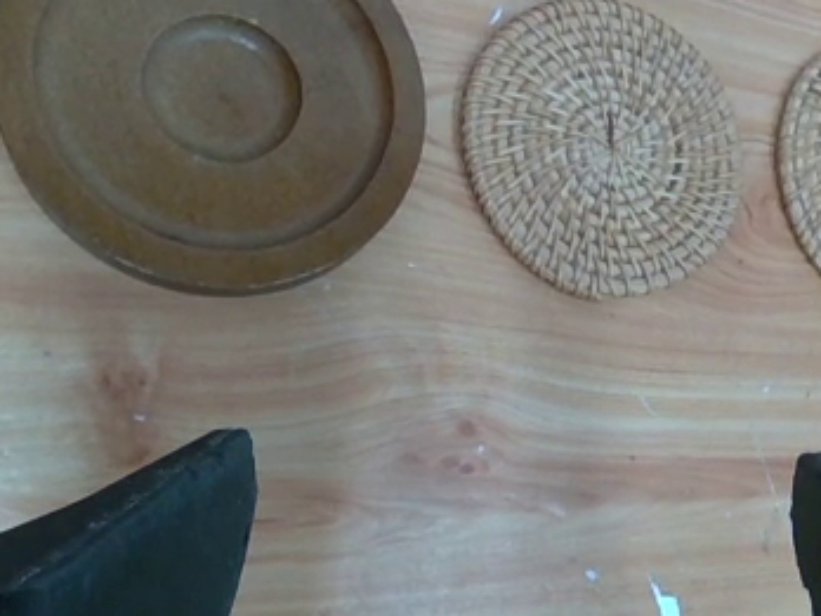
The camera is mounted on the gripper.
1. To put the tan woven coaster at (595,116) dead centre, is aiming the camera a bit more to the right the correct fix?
yes
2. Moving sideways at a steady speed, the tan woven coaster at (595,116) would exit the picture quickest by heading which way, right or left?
right
